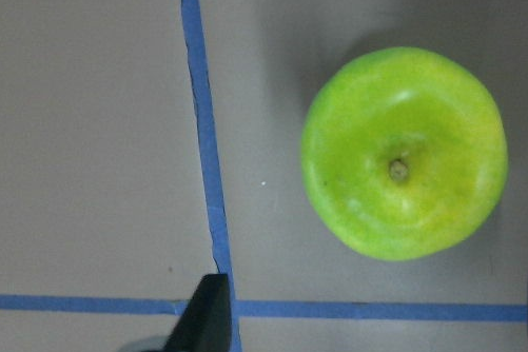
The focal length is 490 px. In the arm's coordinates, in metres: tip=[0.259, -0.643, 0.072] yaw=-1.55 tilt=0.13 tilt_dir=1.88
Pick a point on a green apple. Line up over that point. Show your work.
Green apple: pixel (404, 157)
Where the gripper would land: (377, 265)
Gap right in the image ≈ 0.010 m
Gap up in the image ≈ 0.039 m
Image right, in the arm's axes = (cos(yaw), sin(yaw)) = (cos(-1.55), sin(-1.55)) = (0.021, -1.000)
Image up, in the arm's axes = (-sin(yaw), cos(yaw)) = (1.000, 0.021)
Move = gap right · image right + gap up · image up = 0.010 · (0.021, -1.000) + 0.039 · (1.000, 0.021) = (0.039, -0.009) m
New position = tip + move = (0.259, -0.643) + (0.039, -0.009) = (0.298, -0.652) m
Distance to move = √(0.039² + (-0.009)²) = 0.040 m
Already lined up (within 0.02 m)? 0.040 ≥ 0.02, so no
